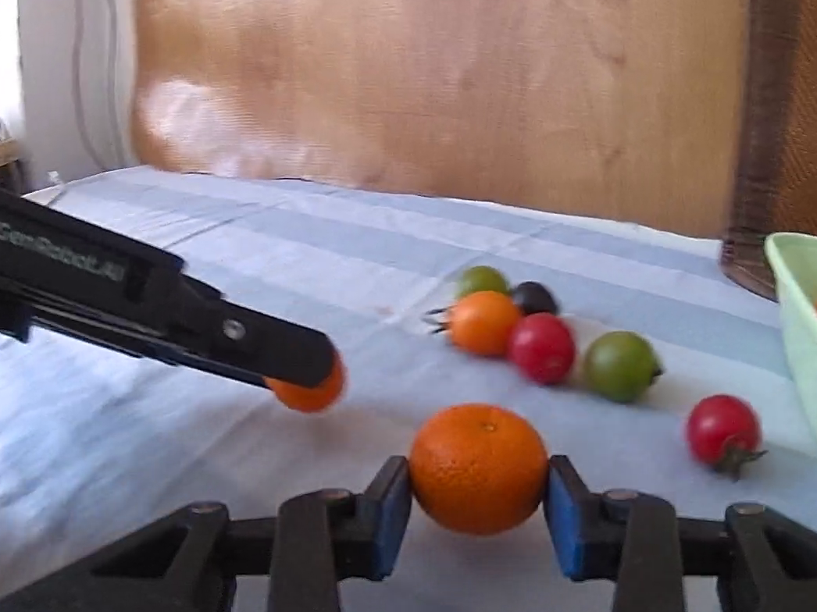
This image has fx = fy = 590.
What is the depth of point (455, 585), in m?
0.155
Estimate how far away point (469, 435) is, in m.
0.131
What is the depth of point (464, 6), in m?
0.455
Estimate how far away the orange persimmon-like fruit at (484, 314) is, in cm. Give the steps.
Physical span ≈ 2.9 cm
Edges: (472, 353), (492, 291)
Apparent span = √((492 - 472)² + (353 - 291)²) = 65 px
Distance from the camera = focal length · physical span / apparent span = 590 · 2.9 / 65 = 26.3 cm
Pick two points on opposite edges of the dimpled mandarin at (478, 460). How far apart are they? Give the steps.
Physical span ≈ 3.2 cm
Edges: (478, 403), (478, 536)
Apparent span = 536 - 403 = 133 px
